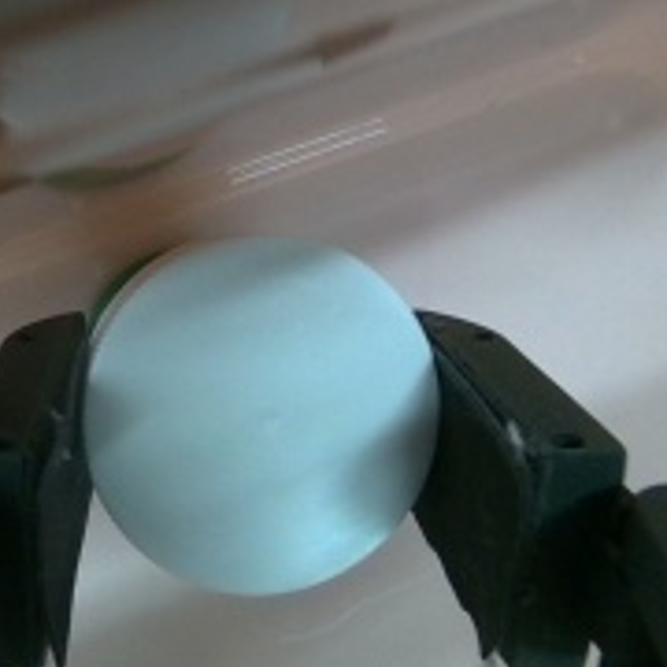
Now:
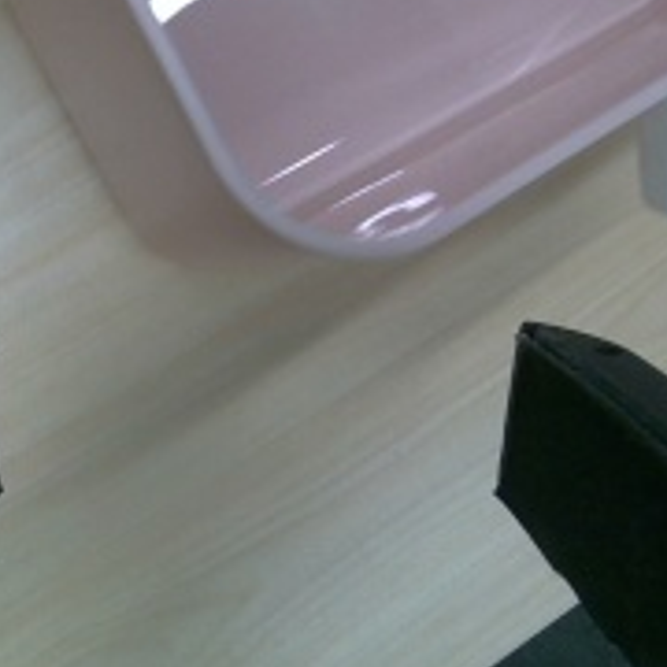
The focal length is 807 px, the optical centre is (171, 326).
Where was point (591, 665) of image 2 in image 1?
out of view
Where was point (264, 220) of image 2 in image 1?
moved
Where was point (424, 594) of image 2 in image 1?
out of view
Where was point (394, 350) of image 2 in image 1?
out of view
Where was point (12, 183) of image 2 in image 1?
out of view
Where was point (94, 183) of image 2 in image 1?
out of view
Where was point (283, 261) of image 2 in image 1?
out of view
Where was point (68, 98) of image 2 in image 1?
out of view
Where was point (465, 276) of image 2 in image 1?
out of view
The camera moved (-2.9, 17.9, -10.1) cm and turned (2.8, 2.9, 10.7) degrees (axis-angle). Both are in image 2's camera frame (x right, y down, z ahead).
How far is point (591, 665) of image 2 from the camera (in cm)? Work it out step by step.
In image 1: out of view, so can't triangulate
Depth ~ 36.4 cm
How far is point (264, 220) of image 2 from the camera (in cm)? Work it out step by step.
In image 1: it moved, so can't triangulate
Depth ~ 11.8 cm
